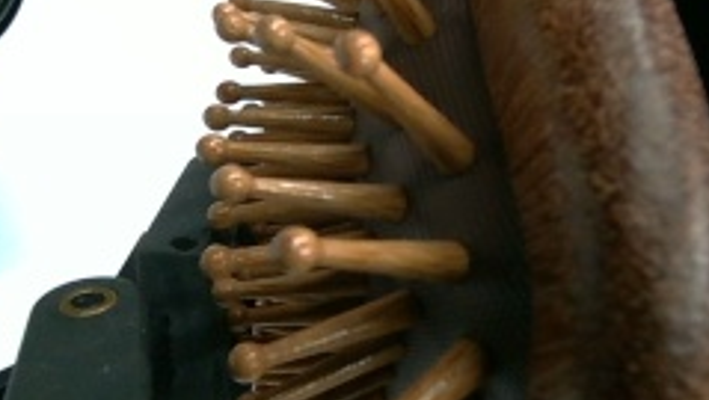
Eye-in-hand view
the depth at the spot at (603, 84)? Reply in plain English. I'd say 5.1 centimeters.
Is it the spot at (90, 93) or the spot at (354, 324) that's closer to the camera? Reply in plain English. The nearer one is the spot at (354, 324).
Which is closer to where the photo was taken from, the spot at (40, 60) or the spot at (286, 315)? Reply in plain English. Going with the spot at (286, 315).
